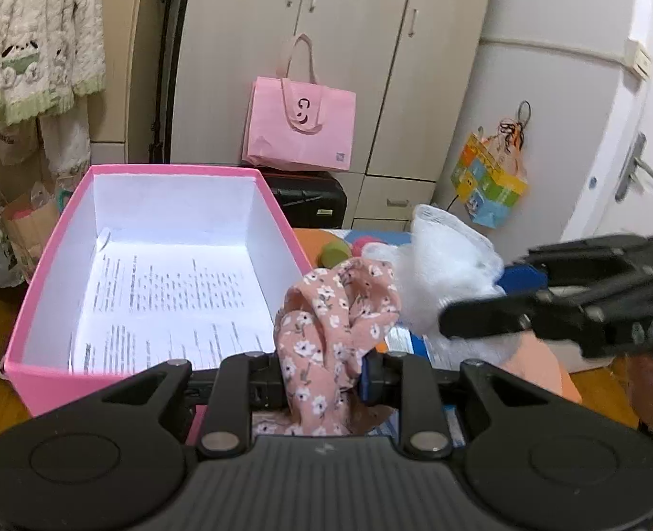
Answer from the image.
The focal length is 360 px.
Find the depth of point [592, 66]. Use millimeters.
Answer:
659mm
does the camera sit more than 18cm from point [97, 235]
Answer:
yes
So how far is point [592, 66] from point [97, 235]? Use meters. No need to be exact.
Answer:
1.17m
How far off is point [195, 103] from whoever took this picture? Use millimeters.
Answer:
950mm
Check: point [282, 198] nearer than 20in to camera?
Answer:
no
